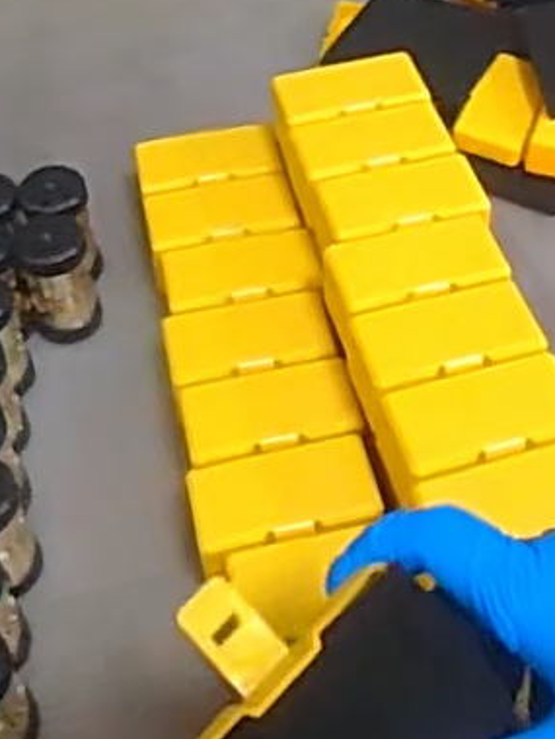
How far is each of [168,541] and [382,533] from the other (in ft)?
0.750

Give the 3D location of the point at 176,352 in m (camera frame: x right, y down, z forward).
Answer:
(-0.049, -0.009, 0.537)

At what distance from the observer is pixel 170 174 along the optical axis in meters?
0.608

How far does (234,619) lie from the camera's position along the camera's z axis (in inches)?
12.35

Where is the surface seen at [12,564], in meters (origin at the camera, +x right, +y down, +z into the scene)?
(-0.115, 0.084, 0.498)

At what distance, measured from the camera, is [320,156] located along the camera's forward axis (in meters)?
0.550

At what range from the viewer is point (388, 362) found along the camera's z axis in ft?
1.548

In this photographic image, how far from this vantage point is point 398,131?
563 mm

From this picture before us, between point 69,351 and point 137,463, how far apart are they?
0.080m

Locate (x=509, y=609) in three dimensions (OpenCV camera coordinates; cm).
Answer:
(5.9, 6.0, 28.3)

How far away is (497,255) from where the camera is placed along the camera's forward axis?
509mm

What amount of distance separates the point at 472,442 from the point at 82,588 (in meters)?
0.188

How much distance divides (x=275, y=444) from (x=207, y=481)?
0.115 feet

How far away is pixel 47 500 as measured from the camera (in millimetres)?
531

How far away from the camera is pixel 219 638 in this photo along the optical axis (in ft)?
1.015

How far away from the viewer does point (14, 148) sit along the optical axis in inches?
26.48
